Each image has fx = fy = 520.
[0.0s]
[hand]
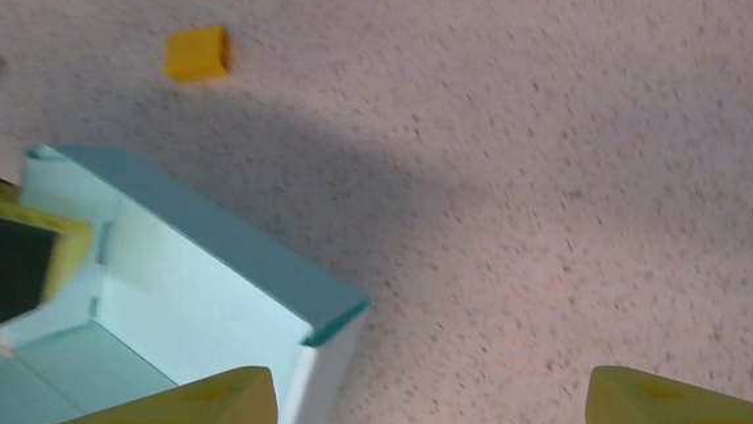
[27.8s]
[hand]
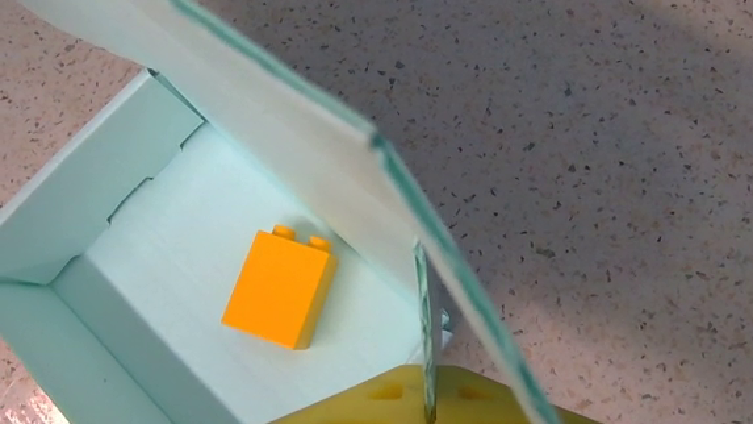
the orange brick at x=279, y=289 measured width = 3.4 centimetres.
